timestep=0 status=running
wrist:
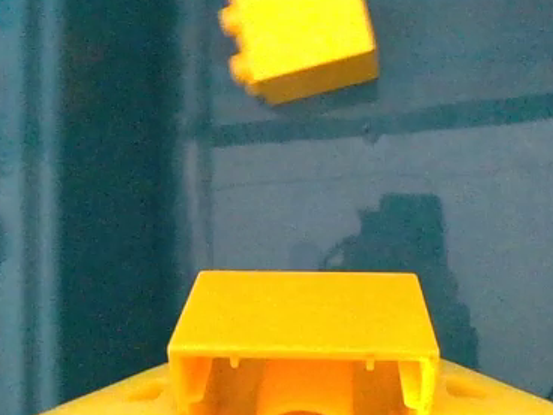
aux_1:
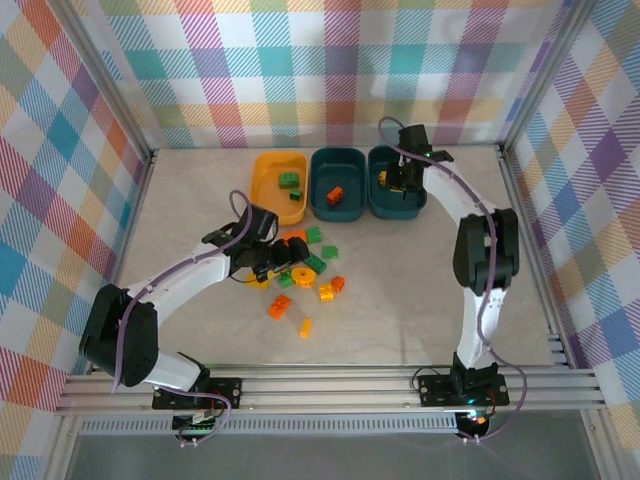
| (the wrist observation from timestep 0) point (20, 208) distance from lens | 15 cm. |
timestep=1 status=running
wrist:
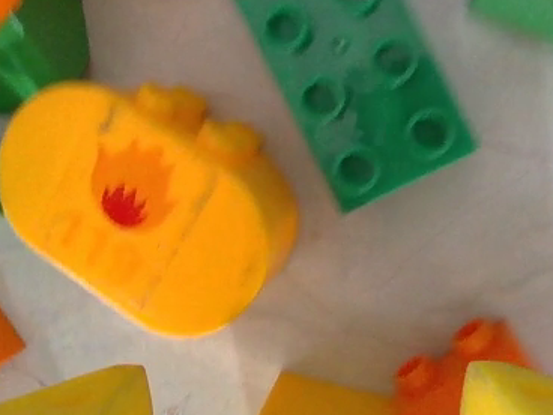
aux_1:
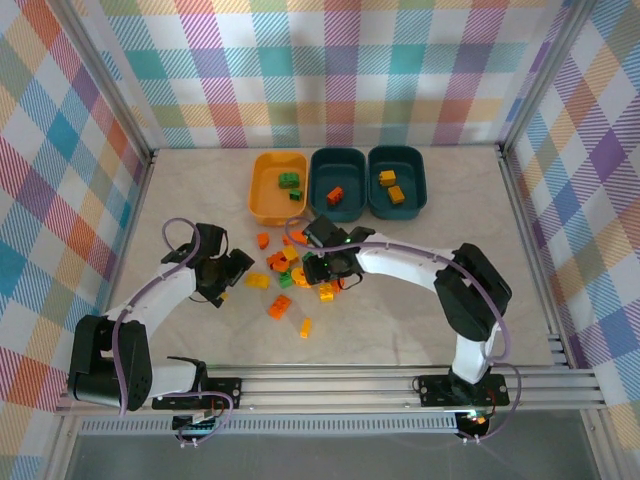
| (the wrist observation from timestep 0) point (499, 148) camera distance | 19 cm. |
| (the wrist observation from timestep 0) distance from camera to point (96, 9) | 17 cm. |
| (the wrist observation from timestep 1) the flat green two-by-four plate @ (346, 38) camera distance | 12 cm. |
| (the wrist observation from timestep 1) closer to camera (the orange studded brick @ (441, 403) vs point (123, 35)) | The orange studded brick @ (441, 403). |
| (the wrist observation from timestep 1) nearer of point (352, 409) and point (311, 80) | Point (311, 80). |
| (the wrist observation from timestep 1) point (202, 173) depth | 12 cm. |
